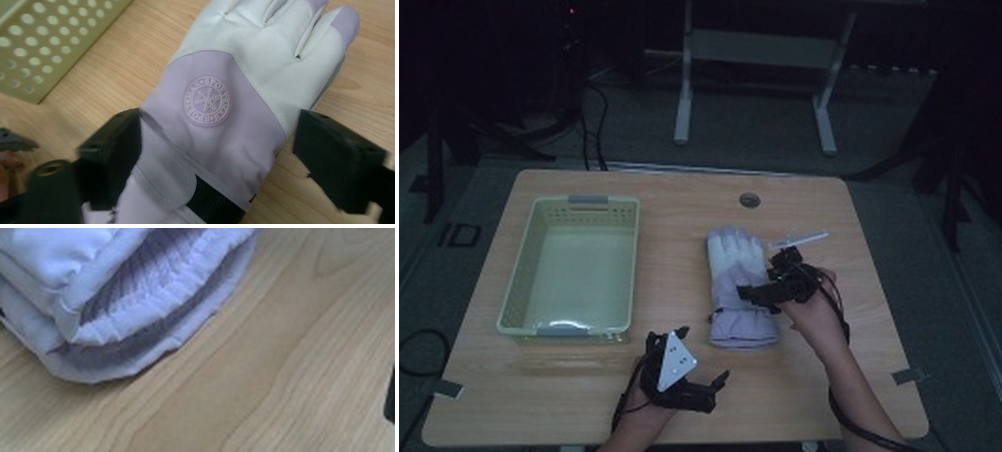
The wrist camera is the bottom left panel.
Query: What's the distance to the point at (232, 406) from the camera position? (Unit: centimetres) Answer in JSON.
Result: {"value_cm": 16}
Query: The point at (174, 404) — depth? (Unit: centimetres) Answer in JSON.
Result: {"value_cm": 16}
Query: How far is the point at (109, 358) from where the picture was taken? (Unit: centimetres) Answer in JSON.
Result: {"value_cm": 15}
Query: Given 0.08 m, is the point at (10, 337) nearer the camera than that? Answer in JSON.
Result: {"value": false}
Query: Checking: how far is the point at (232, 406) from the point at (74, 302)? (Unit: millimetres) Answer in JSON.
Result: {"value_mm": 63}
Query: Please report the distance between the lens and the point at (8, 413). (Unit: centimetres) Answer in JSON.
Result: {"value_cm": 15}
